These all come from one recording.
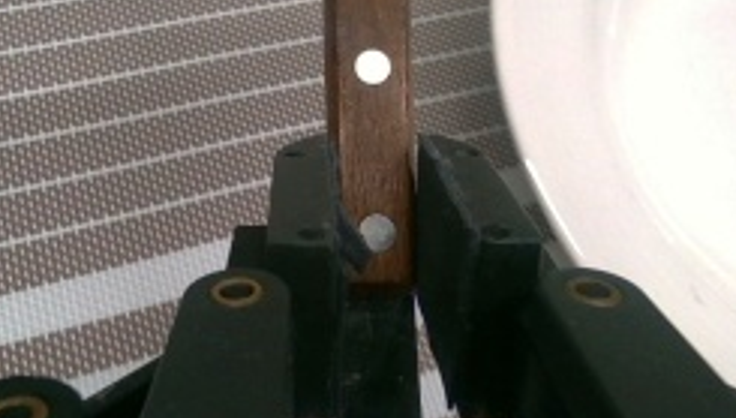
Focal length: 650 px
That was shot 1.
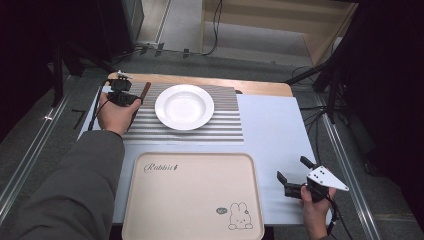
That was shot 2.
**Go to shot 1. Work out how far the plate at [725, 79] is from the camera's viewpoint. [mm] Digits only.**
206

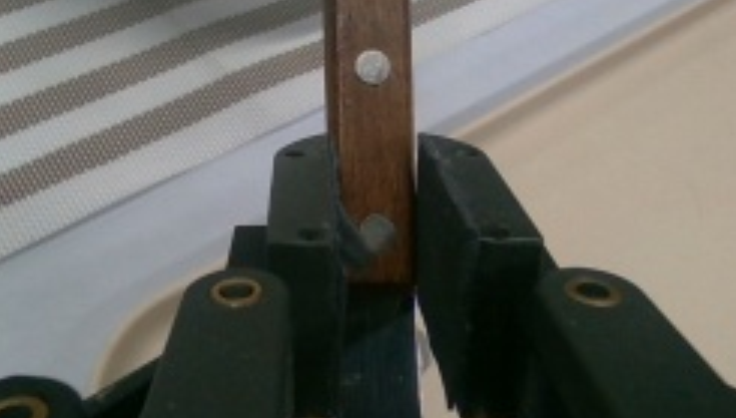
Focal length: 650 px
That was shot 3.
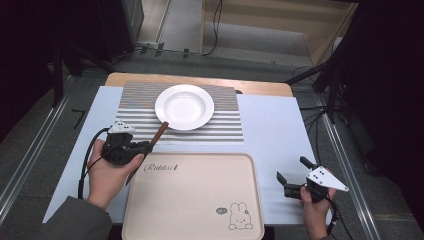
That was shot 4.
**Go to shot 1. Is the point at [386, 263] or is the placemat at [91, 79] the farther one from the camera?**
placemat at [91, 79]

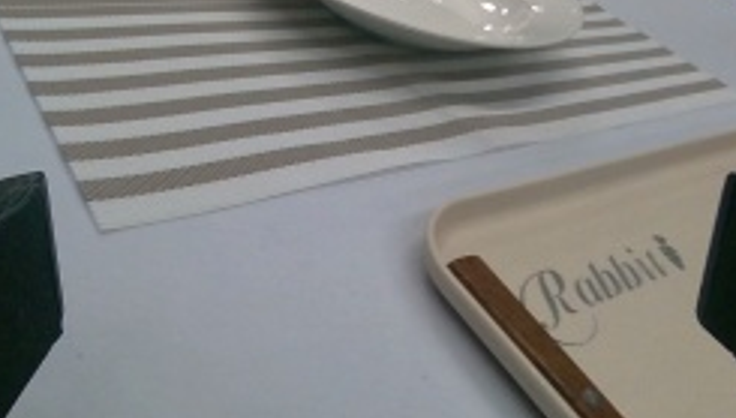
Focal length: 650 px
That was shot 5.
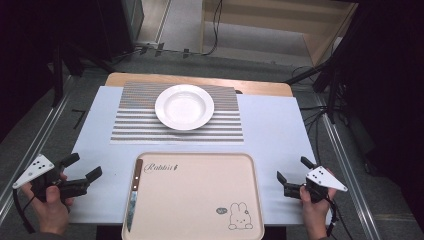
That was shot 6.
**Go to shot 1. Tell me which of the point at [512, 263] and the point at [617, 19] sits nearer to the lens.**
point at [512, 263]

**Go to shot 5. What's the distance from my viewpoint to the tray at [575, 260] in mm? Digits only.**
270

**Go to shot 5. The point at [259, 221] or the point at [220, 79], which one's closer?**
point at [259, 221]

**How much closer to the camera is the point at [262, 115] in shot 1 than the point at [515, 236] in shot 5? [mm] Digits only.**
95

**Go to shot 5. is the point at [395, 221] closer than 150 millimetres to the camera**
No.

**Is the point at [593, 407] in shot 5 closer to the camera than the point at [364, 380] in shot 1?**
No.

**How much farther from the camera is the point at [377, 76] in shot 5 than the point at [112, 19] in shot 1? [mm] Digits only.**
172

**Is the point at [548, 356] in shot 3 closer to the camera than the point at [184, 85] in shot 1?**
Yes.

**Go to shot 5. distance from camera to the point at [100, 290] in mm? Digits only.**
195

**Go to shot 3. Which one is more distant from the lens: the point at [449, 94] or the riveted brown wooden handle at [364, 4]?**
point at [449, 94]

